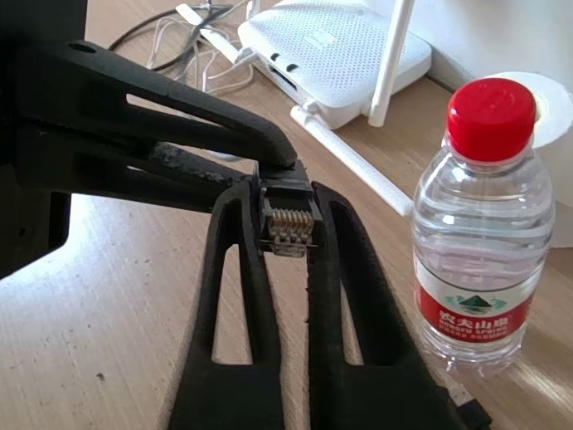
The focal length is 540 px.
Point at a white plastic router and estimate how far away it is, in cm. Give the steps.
Location: (339, 57)
Opposite edges: (258, 69), (427, 70)
Span in the image = √((427 − 258)² + (70 − 69)²) = 169 px
Physical span ≈ 16.3 cm
Distance = focal length × physical span ÷ span in the image = 540 × 16.3 ÷ 169 = 52.1 cm
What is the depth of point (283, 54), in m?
0.517
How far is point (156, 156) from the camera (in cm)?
15.7
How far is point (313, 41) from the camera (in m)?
0.513
